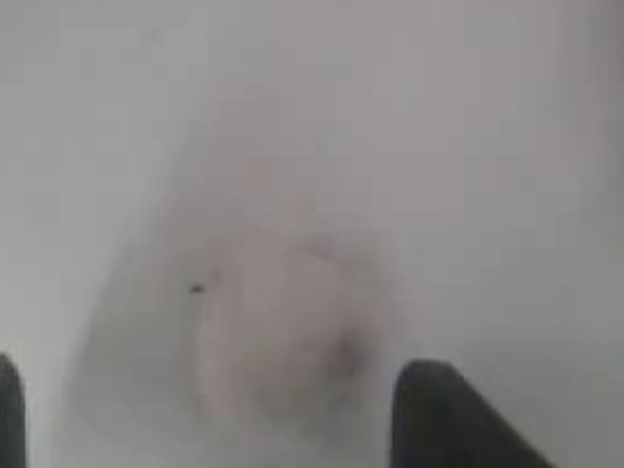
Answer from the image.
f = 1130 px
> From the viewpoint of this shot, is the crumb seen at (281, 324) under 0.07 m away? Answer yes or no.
No.
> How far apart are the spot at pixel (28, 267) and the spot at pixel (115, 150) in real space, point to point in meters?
0.017 m.
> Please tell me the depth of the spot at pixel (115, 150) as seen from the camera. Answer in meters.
0.132 m.
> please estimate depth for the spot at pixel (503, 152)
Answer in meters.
0.135 m.
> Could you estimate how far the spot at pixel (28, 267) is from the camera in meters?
0.132 m.
